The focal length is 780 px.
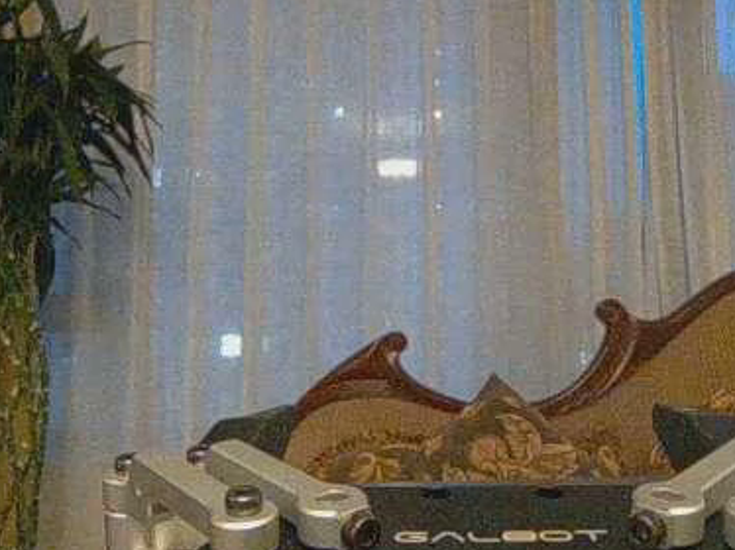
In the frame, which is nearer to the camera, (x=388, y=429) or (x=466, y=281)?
(x=388, y=429)

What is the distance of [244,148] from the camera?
8.688ft

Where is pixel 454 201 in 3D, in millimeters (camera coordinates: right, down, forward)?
(304, -256, 2655)

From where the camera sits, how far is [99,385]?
258.1cm

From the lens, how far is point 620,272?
2.616 metres

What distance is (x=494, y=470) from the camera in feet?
5.162

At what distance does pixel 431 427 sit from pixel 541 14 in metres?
1.590

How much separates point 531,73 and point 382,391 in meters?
1.323

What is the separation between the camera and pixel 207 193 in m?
2.641

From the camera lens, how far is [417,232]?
2.656 m

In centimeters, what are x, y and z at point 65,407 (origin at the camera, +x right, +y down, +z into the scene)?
(-95.1, 41.8, 256.3)

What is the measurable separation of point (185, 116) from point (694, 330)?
1750mm

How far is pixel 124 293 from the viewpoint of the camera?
2611mm

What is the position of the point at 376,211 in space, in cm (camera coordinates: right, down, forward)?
(3.4, -22.0, 265.7)

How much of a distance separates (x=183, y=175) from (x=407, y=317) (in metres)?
0.888

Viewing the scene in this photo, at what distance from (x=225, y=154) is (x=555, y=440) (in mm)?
1539

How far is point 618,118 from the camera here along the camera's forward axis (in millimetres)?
2636

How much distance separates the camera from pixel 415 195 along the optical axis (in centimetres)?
265.7

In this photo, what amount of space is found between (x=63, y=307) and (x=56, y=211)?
320 mm

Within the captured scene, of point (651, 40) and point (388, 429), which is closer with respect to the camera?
point (388, 429)
